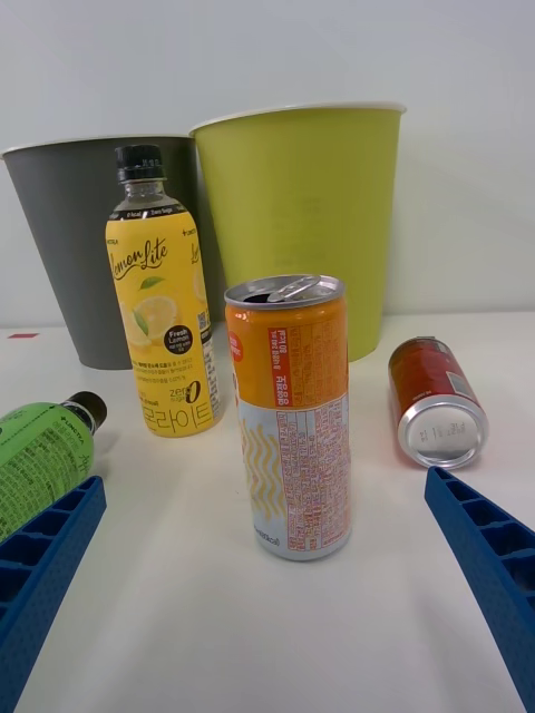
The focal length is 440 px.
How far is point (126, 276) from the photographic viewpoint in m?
0.292

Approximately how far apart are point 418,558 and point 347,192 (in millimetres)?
287

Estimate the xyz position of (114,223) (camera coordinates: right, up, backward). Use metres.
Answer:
(-0.099, 0.088, -0.285)

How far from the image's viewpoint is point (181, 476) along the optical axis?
0.958 feet

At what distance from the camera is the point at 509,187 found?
0.494 m

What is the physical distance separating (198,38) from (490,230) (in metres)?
0.398

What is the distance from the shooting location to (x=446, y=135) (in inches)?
18.97

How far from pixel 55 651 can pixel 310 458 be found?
13.7cm

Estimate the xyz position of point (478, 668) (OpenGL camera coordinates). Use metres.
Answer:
(0.080, -0.118, -0.163)

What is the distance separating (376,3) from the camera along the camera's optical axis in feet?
1.454

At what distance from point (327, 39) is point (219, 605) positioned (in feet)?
1.743

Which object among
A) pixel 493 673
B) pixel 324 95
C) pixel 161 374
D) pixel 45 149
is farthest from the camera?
pixel 324 95

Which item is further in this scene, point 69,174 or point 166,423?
point 69,174

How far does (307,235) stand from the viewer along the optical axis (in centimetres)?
38.1

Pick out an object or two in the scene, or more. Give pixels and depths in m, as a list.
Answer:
- gray bin [67, 245]: 0.418 m
- light green bin [300, 216]: 0.373 m
- red can [437, 399]: 0.254 m
- green-labelled bottle [38, 459]: 0.236 m
- yellow-labelled bottle [159, 298]: 0.295 m

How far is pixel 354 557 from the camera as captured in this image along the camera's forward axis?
0.217m

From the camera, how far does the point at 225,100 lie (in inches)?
19.69

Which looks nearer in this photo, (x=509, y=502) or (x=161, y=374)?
(x=509, y=502)
